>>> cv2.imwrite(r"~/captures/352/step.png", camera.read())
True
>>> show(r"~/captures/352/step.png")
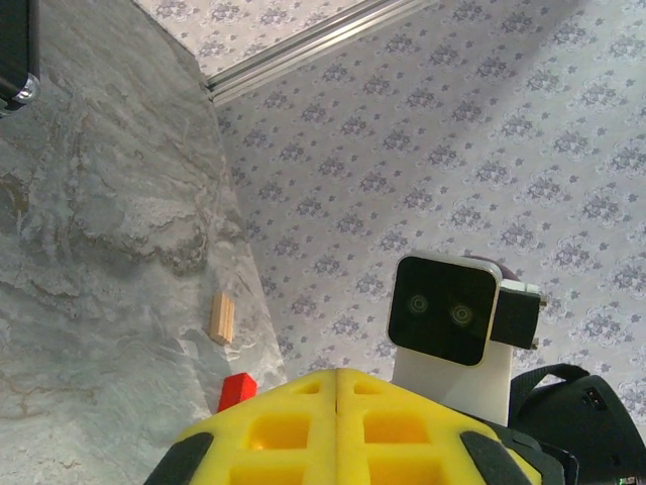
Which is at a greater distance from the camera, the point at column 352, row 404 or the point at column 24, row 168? the point at column 24, row 168
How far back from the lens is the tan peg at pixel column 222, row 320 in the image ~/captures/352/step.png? 49.1 cm
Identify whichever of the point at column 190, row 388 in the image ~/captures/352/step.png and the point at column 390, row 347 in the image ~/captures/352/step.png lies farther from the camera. the point at column 390, row 347 in the image ~/captures/352/step.png
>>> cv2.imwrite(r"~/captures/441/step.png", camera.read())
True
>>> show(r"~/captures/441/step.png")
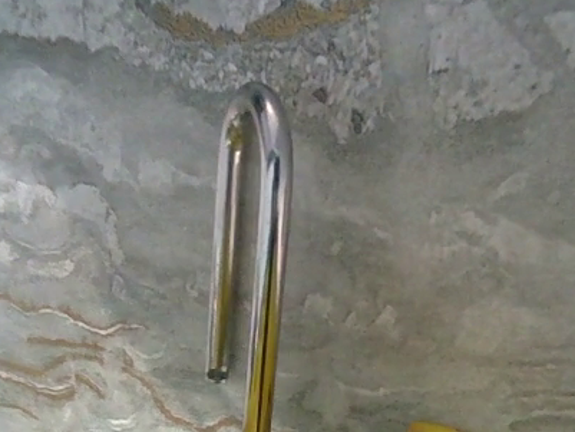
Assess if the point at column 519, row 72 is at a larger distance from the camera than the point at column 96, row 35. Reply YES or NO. NO
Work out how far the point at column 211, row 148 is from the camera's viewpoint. 9.4 cm
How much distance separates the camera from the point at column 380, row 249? 8.5 cm
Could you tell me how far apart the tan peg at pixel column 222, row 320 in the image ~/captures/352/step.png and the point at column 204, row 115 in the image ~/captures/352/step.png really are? 37.5 cm
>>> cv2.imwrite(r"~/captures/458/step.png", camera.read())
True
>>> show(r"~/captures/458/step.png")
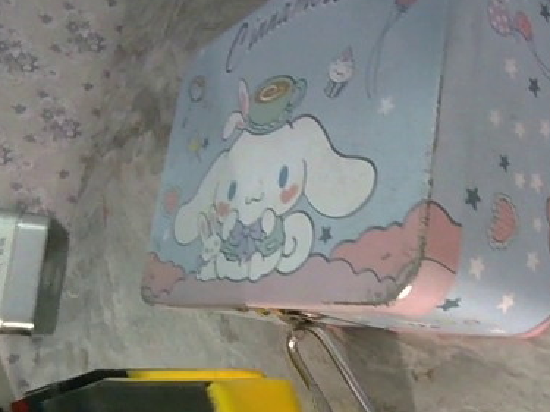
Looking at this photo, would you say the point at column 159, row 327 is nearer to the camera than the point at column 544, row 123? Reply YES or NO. NO
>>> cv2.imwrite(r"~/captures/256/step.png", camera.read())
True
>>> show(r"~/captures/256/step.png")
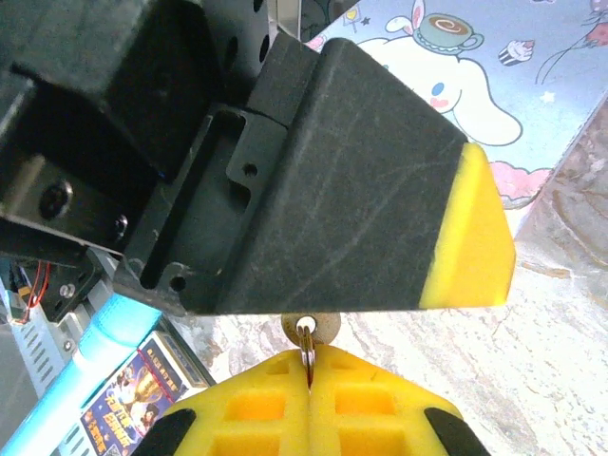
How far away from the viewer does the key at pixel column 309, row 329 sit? 9.1 cm
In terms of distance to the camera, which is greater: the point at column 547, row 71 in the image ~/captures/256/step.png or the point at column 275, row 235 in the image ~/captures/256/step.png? the point at column 547, row 71 in the image ~/captures/256/step.png
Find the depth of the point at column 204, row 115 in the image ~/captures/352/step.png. 68.0 cm
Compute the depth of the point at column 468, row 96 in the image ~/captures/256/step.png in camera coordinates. 18.4 cm
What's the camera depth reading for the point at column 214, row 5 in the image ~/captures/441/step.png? 8.8 cm
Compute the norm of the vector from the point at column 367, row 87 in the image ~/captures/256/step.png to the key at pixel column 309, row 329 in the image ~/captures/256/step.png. 5.7 cm
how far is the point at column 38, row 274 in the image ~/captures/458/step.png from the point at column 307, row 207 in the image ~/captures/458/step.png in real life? 9.8 cm
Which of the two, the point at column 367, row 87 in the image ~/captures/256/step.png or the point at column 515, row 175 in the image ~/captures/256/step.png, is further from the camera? the point at column 515, row 175 in the image ~/captures/256/step.png
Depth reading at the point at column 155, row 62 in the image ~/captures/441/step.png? 9.5 cm
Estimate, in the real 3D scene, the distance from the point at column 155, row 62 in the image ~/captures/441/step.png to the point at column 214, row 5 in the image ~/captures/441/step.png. 1.4 cm
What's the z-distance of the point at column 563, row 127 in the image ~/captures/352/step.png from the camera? 64.1 cm
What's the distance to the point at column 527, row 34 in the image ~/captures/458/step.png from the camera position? 18.4 cm
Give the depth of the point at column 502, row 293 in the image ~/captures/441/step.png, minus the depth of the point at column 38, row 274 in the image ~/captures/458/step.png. -12.9 cm
